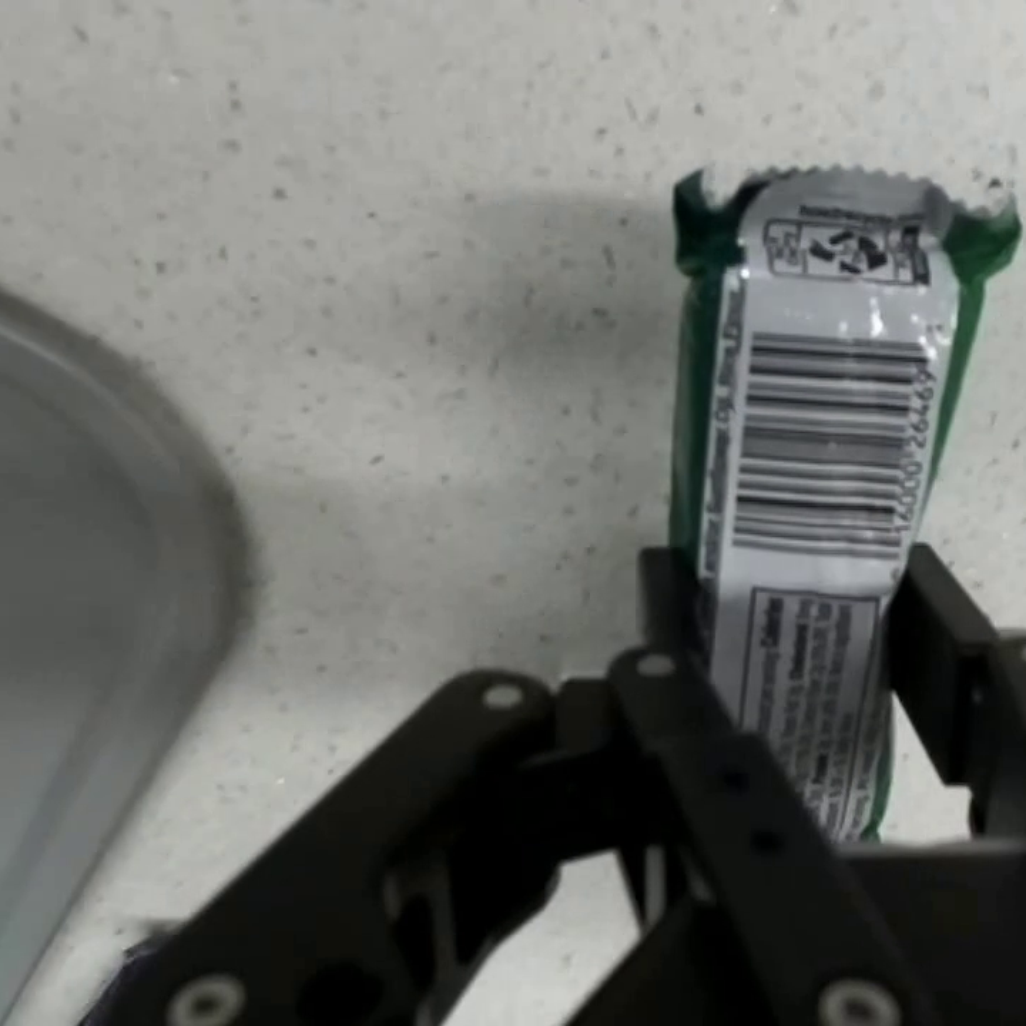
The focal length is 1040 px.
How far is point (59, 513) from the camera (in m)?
0.23
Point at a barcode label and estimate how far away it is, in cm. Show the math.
Location: (840, 394)
Opposite edges: (828, 553), (841, 338)
Size in the image = √((841 − 828)² + (553 − 338)²) = 215 px
Physical size ≈ 3.1 cm
Distance = focal length × physical size / size in the image = 1040 × 3.1 / 215 = 15.0 cm
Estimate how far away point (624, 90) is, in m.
0.19
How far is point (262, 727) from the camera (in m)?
0.26
